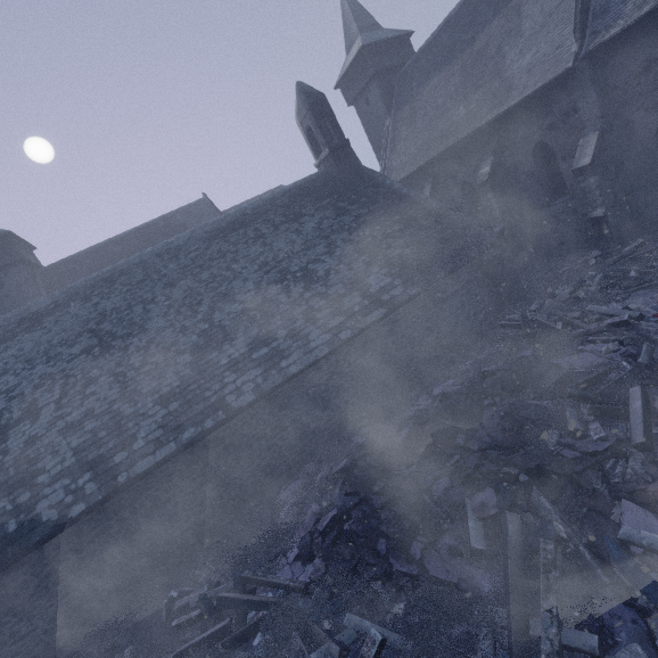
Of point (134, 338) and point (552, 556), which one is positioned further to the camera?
point (134, 338)

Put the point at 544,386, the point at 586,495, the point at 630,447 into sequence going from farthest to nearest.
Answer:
the point at 544,386 → the point at 630,447 → the point at 586,495

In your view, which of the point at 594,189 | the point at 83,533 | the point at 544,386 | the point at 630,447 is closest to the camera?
the point at 630,447

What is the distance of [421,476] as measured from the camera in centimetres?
791

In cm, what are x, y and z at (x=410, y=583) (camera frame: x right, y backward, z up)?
(134, -596, -421)

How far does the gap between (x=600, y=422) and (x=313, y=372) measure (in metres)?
7.33

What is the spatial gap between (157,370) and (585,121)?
1740 cm

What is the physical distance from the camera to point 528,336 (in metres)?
11.1

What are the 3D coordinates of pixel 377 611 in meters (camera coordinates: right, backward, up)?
(0.75, -5.62, -4.42)

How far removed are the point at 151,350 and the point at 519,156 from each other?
16903 millimetres

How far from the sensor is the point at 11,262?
74.2 ft

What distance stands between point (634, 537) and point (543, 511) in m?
1.13

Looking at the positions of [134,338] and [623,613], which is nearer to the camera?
[623,613]

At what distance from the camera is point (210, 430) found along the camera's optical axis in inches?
400

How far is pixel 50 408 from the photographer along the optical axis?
11.1 meters

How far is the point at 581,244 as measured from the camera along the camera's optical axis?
51.5 feet

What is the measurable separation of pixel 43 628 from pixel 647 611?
489 inches

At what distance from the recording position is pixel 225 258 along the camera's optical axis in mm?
14753

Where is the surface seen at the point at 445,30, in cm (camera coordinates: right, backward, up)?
(627, -1975, 1607)

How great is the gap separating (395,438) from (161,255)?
12152 mm

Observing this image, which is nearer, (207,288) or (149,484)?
(149,484)

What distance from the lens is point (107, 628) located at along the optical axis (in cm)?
854

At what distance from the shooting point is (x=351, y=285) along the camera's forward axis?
43.4 feet
